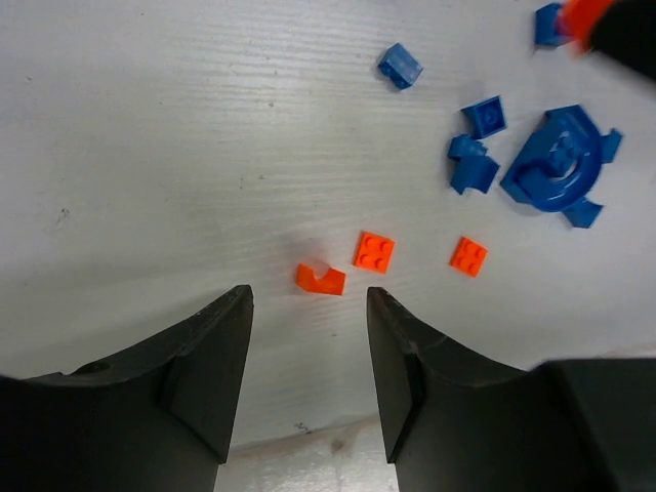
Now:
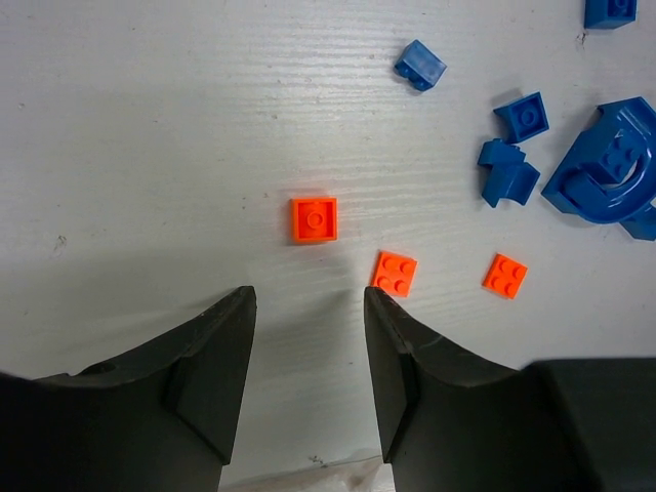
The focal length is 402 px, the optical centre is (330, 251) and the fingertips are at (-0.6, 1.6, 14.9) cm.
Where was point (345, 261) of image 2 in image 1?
[332, 240]
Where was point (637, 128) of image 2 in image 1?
[576, 131]
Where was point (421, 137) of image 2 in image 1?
[400, 131]
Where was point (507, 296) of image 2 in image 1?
[470, 275]
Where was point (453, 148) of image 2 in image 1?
[427, 141]
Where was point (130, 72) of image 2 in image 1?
[137, 55]
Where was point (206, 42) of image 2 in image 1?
[210, 32]
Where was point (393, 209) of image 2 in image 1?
[374, 194]
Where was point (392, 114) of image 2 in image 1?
[375, 108]
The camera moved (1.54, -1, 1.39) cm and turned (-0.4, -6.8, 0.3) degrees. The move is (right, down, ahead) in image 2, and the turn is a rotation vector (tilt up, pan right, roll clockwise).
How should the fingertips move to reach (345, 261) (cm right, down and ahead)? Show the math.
Same point in image 1: (332, 240)
Lens distortion: small
With the camera's turn undone = (332, 240) rotated by (0.4, 6.8, -0.3) degrees = (380, 237)
Parallax in x = 380 - 345 = 35 px
Pixels from centre = 380 - 330 = 50 px
Depth = (focal length · move right - pixels from centre · move ahead) / parallax = (402 · 1.54 - 50 · 1.39) / 35 = (619.08 - 69.5) / 35 = 549.58 / 35 = 15.7 cm
Right of the camera = (x - centre x) · depth / focal length = (345 - 330) · 15.7 / 402 = 0.6 cm
Down from the camera = (y - centre y) · depth / focal length = (261 - 251) · 15.7 / 402 = 0.4 cm
Offset = (right, down, depth) - fingertips = (0.6, 0.4, 15.7) - (-0.6, 1.6, 14.9) = (1.2, -1.2, 0.8) cm
If I closed now, would that point be between the fingertips? maybe
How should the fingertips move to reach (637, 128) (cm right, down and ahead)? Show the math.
Same point in image 1: (576, 131)
Lens distortion: small, but the point shifts too little to triangulate reliably
Depth ≈ 16.3 cm
Right of the camera ≈ 12.6 cm
Down from the camera ≈ -5.1 cm
Offset = (right, down, depth) - fingertips = (12.6, -5.1, 16.3) - (-0.6, 1.6, 14.9) = (13.2, -6.7, 1.4) cm
If I closed now, would that point be between the fingertips? no
